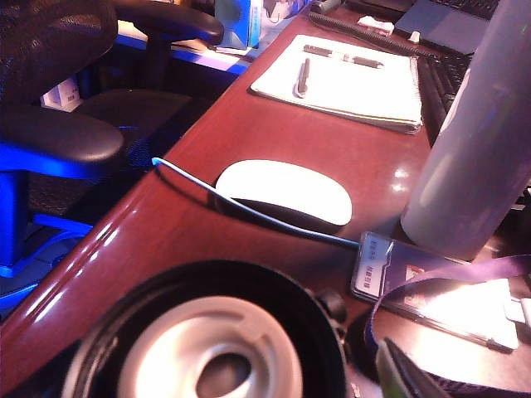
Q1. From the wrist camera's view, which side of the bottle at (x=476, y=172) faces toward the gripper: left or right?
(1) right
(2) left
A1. 2

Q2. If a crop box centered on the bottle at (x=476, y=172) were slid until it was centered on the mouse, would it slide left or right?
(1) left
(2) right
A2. 1

